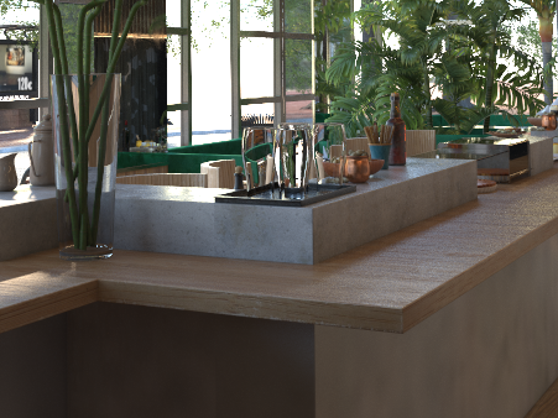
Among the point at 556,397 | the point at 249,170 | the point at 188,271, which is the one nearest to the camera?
the point at 188,271

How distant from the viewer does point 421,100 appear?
1139 centimetres

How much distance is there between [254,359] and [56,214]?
739mm

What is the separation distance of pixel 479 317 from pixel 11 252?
2.04 m

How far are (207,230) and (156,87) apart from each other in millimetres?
5974

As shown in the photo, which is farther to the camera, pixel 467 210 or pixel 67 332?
pixel 467 210

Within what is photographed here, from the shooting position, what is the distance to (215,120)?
10792 mm

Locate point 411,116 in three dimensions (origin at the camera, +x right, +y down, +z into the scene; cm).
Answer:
(135, -94, 1124)

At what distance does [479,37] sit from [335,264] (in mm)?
8813

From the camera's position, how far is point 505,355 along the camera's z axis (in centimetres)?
483

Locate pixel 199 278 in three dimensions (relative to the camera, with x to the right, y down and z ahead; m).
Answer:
(-0.20, 0.17, 2.85)

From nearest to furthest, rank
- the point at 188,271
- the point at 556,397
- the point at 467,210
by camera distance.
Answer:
the point at 188,271
the point at 467,210
the point at 556,397

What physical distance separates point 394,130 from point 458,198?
392mm

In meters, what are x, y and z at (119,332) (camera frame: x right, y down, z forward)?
(-0.47, 0.36, 3.35)

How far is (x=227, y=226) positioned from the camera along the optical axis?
314 cm

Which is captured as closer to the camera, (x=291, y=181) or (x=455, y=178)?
(x=291, y=181)

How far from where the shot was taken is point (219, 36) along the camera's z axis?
35.3 ft

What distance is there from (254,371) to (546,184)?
215 centimetres

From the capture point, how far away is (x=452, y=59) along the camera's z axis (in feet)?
37.5

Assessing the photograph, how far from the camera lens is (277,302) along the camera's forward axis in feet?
8.67

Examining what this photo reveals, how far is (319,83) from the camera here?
1190cm

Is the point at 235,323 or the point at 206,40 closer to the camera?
the point at 235,323

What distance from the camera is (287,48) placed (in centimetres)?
1187
